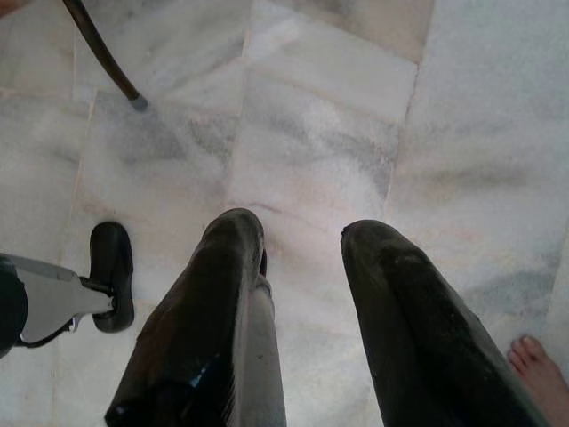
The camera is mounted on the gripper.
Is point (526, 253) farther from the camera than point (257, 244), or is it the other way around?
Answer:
Point (526, 253).
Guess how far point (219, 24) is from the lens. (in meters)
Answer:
0.645m.
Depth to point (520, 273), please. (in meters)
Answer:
0.643m.
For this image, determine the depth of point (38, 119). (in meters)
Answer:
0.656m.
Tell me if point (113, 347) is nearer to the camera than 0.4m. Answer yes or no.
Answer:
No.
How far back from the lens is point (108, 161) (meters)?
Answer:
0.654m.
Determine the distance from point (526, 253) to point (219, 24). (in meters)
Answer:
0.696m.
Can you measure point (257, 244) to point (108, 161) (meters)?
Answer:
0.652m.
